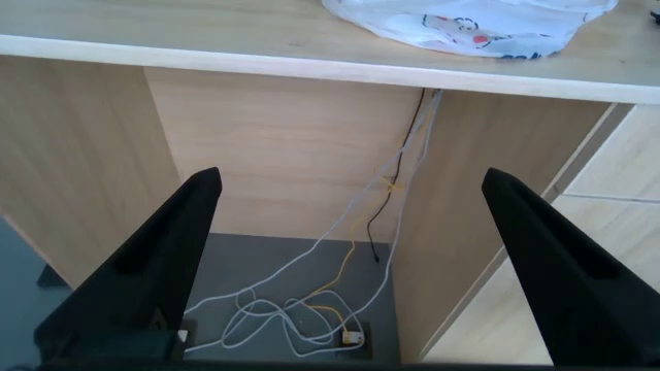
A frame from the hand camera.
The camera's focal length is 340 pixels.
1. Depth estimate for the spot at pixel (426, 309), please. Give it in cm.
88.8 cm
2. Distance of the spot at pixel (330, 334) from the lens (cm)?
111.8 cm
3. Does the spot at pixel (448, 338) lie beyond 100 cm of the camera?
nope
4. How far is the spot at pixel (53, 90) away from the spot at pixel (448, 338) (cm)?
92.7 cm
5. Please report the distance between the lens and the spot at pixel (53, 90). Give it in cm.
58.7 cm
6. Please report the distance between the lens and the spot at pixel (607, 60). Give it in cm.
34.8 cm
